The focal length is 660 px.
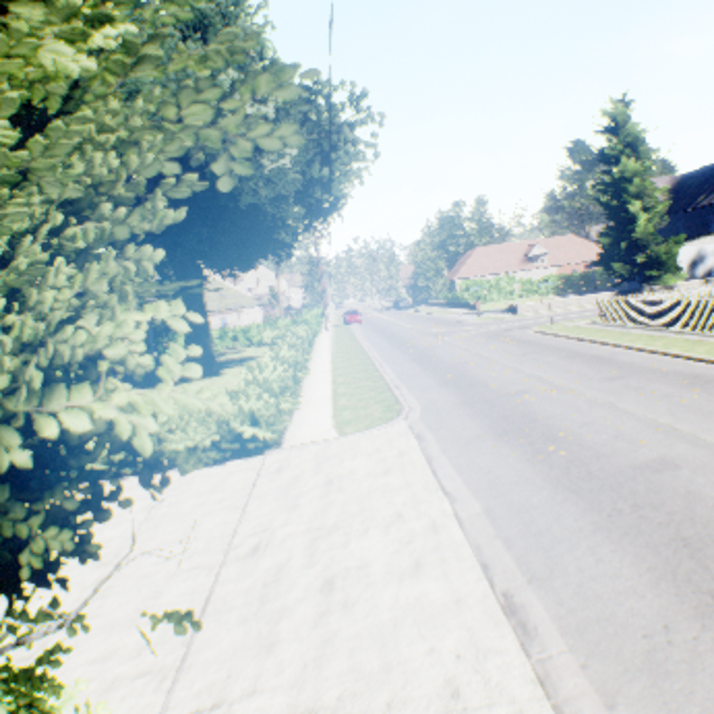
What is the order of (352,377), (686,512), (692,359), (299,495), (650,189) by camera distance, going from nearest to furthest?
1. (686,512)
2. (299,495)
3. (692,359)
4. (352,377)
5. (650,189)

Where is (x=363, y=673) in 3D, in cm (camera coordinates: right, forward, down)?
(7, 623, 267)

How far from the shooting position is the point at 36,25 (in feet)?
7.18

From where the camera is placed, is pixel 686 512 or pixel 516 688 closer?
pixel 516 688

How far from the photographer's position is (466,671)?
6.05 m

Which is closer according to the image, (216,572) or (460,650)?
(460,650)

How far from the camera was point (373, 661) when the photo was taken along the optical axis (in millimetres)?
6394

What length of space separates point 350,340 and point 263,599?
3875 centimetres

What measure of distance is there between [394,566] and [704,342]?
716 inches

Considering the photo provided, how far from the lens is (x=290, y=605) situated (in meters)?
7.79

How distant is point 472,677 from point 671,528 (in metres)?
3.68

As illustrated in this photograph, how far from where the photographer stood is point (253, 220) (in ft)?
97.8

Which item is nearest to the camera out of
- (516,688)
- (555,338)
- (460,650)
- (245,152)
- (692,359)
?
(245,152)

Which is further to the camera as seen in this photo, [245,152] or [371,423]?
[371,423]

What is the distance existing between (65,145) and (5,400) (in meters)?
0.94

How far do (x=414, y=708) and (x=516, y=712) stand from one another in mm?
783

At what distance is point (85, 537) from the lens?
2677 mm

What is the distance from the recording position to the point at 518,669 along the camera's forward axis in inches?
235

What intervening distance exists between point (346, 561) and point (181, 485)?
20.5ft

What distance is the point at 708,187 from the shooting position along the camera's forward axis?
58276 millimetres

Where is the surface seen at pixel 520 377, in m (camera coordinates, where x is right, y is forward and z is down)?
(5.19, 21.02, 0.54)

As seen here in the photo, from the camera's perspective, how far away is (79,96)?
89.5 inches

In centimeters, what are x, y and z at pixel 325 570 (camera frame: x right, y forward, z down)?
(-35, 852, 250)
